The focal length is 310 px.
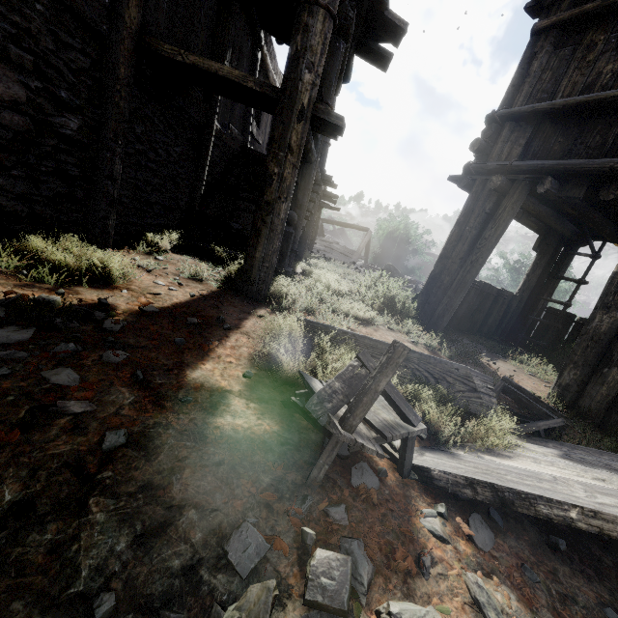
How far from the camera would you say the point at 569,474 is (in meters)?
1.76

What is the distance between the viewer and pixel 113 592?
0.92 meters

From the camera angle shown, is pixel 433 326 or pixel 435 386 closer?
pixel 435 386

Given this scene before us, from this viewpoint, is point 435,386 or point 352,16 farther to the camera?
point 352,16

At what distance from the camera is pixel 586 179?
414 cm

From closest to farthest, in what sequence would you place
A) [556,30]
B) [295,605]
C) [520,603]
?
[295,605]
[520,603]
[556,30]

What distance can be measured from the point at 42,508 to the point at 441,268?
5.99 meters

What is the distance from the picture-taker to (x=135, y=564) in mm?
1012

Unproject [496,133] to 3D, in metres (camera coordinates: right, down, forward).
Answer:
(3.25, -3.03, 5.35)

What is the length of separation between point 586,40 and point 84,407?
7.30 m

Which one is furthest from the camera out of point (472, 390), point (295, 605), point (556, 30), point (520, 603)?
point (556, 30)

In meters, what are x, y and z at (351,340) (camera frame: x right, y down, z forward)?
(0.38, 0.29, 2.83)

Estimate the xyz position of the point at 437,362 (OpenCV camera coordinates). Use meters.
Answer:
(1.12, 0.46, 2.68)

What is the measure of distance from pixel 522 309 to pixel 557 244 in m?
1.64

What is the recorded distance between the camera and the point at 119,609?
2.99 feet

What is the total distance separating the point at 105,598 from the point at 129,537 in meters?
0.18

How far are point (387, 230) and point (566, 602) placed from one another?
3873 centimetres

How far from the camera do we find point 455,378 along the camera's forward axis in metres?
2.61

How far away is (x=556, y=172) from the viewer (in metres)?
4.33

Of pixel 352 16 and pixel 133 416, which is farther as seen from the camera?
pixel 352 16

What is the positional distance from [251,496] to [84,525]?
58cm

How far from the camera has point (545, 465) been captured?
1.87m

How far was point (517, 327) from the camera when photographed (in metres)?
7.77
